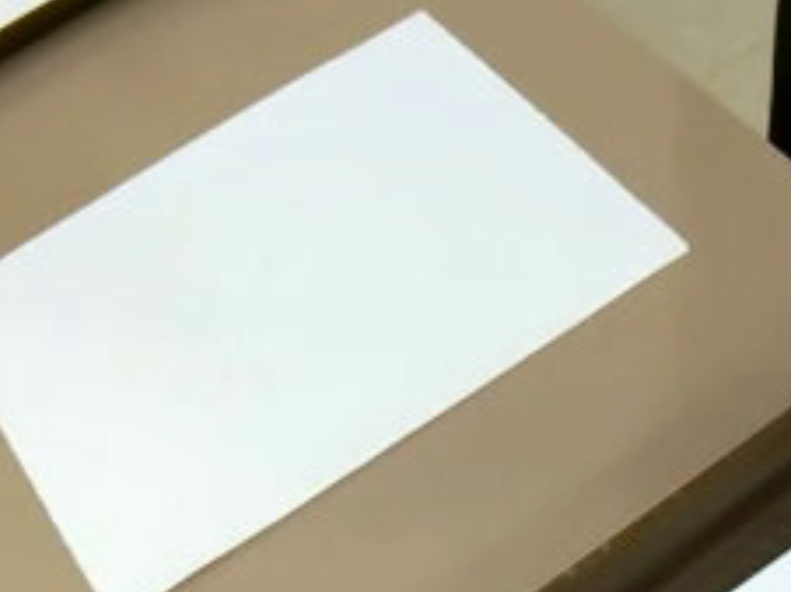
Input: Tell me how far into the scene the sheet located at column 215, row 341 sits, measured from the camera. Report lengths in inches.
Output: about 22.0 in
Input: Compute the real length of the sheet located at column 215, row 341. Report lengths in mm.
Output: about 292 mm
